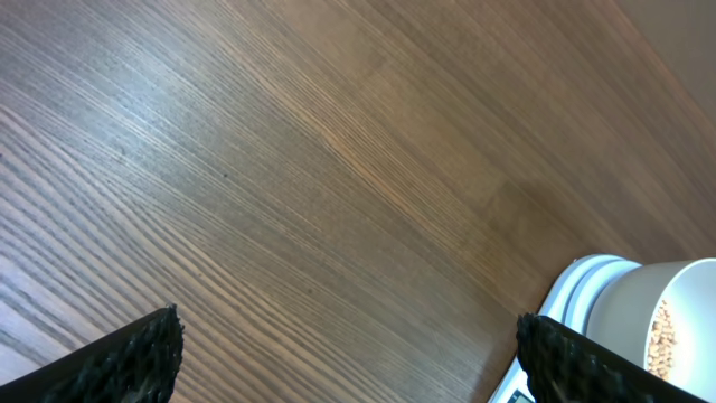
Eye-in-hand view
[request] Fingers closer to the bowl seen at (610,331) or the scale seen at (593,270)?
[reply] the bowl
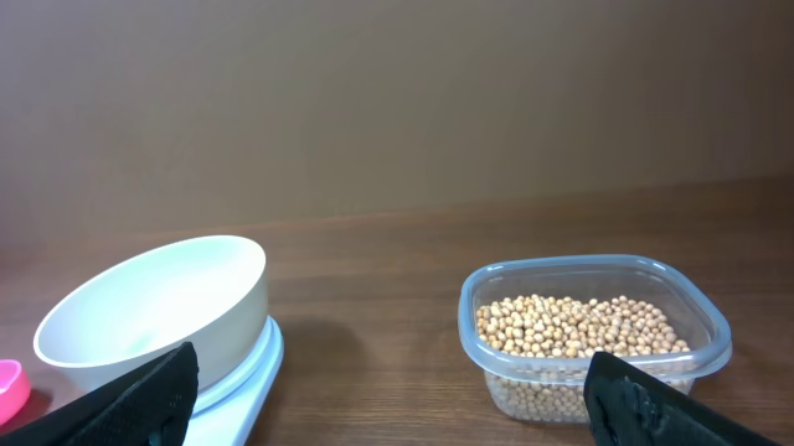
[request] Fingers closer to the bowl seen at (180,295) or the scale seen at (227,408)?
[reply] the scale
